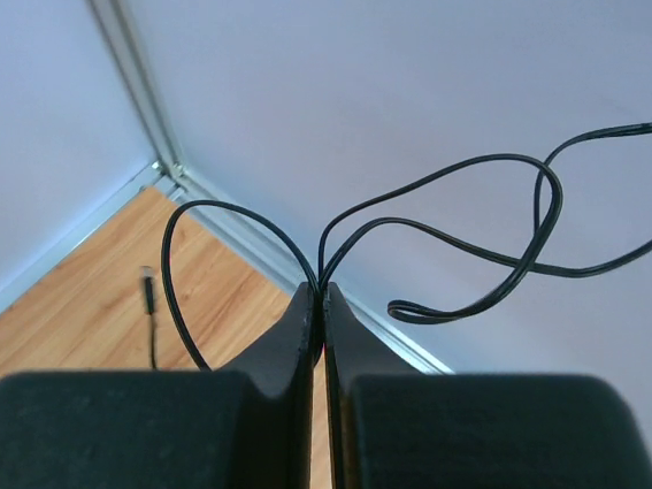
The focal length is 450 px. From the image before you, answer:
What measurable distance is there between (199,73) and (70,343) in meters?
0.352

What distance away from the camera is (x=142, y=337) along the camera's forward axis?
533 mm

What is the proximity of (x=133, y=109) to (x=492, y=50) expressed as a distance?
0.446m

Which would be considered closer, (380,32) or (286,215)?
(380,32)

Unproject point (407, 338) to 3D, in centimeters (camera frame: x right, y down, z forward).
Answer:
(10.4, 12.0, 57.2)

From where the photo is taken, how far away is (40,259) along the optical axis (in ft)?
1.813

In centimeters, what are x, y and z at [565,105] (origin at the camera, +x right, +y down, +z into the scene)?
(11.6, -6.8, 21.4)

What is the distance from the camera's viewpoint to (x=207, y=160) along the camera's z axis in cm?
55.7

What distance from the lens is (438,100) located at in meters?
0.260

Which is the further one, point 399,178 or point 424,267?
point 424,267

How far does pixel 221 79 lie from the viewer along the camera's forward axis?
391 millimetres

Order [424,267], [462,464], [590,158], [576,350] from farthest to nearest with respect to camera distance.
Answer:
[424,267], [576,350], [590,158], [462,464]

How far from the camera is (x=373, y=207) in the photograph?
0.397m

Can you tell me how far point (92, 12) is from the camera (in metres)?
0.400

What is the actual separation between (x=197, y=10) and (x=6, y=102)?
20.1 cm

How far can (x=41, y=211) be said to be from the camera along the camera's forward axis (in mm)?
508

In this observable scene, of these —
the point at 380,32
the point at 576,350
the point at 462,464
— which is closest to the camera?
the point at 462,464

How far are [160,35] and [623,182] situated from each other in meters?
0.383

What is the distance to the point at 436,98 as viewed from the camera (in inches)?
10.21

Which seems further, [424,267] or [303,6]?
[424,267]

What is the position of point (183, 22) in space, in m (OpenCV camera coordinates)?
(-0.118, -0.183, 0.361)

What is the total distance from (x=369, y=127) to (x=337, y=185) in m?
0.097

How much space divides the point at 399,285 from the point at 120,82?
37.8 cm
